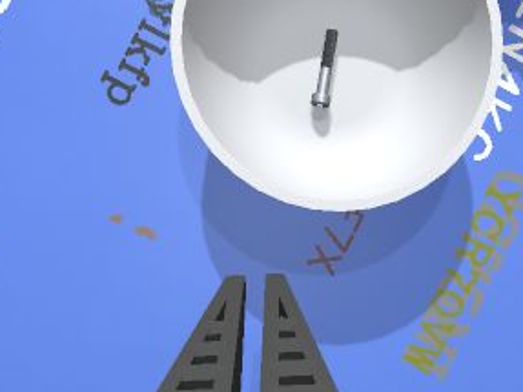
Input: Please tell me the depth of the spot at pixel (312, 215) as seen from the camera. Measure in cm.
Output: approximately 14.4 cm
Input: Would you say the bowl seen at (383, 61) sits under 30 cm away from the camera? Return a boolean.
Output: true
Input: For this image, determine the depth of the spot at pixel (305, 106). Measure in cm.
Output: approximately 14.2 cm
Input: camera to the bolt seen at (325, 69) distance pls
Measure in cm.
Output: approximately 13.7 cm
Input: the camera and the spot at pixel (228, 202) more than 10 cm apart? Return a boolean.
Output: true
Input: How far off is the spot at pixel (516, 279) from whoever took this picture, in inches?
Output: approximately 5.5 in
